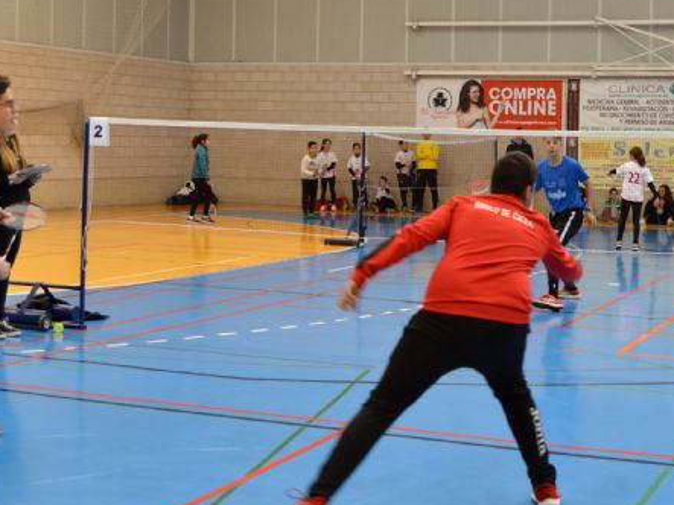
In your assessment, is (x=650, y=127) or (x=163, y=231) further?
(x=650, y=127)

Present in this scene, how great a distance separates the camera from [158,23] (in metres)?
34.3

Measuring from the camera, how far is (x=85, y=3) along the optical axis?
31.4 meters

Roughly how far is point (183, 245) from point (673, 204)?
544 inches

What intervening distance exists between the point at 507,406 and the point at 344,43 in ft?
93.6

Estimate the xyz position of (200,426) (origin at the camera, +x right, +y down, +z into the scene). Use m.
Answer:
(-0.94, 1.19, 8.08)

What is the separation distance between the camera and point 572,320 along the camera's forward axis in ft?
44.9

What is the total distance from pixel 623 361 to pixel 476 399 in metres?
2.42

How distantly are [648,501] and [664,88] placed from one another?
25.5 metres

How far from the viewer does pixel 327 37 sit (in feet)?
112

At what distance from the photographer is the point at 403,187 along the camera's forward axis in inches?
1246

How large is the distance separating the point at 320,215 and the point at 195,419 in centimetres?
2310

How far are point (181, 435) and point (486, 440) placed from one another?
2021 mm

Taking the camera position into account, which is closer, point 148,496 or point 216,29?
point 148,496

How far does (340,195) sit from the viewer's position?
3338 centimetres

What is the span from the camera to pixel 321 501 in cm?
570

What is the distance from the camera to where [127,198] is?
108ft

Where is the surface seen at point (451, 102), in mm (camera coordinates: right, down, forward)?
(3167, -4159, 32781)

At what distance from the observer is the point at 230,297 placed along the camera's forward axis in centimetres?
1512

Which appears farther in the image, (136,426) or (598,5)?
(598,5)

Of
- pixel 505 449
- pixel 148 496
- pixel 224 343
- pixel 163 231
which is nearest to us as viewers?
pixel 148 496

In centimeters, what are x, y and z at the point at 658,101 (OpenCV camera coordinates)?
(830, -391, 3057)

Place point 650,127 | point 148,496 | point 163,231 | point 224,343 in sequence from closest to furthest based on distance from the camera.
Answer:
1. point 148,496
2. point 224,343
3. point 163,231
4. point 650,127
